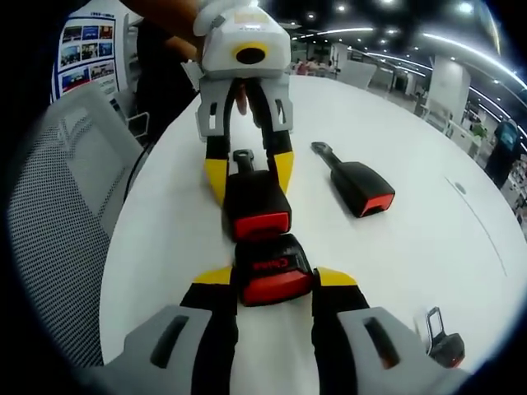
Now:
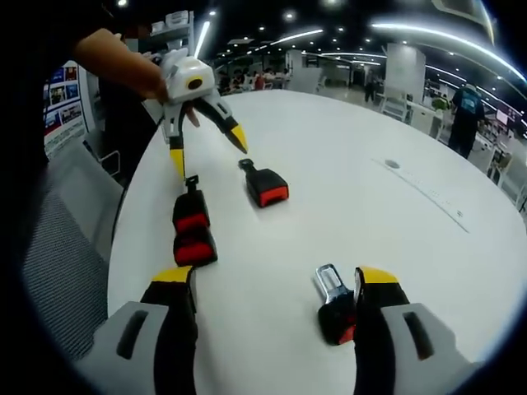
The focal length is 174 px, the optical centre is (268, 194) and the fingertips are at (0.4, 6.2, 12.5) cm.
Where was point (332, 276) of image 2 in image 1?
[436, 320]
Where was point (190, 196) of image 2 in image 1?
[252, 180]
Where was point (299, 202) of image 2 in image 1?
[397, 215]
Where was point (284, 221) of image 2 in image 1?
[385, 239]
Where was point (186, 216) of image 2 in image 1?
[253, 213]
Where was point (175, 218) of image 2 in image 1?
[231, 211]
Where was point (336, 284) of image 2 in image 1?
[440, 329]
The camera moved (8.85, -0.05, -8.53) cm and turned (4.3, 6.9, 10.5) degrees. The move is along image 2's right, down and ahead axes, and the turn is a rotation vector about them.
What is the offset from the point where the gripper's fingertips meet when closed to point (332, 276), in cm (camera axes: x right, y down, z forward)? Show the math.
In image 1: (436, 320)
Lens distortion: too large to triangulate
Depth ≈ 16.5 cm
Right of the camera ≈ 6.9 cm
Down from the camera ≈ 8.9 cm
Offset = (right, down, depth) - fingertips = (6.9, 8.9, 16.5) - (0.4, 6.2, 12.5) = (6.5, 2.7, 4.0) cm
Would closing now pinch that exact spot? no
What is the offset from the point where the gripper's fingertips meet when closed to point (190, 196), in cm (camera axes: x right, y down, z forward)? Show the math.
In image 1: (252, 180)
Lens distortion: too large to triangulate
Depth ≈ 24.6 cm
Right of the camera ≈ -11.9 cm
Down from the camera ≈ 0.2 cm
Offset = (right, down, depth) - fingertips = (-11.9, 0.2, 24.6) - (0.4, 6.2, 12.5) = (-12.3, -6.0, 12.1) cm
Would closing now pinch that exact spot? no
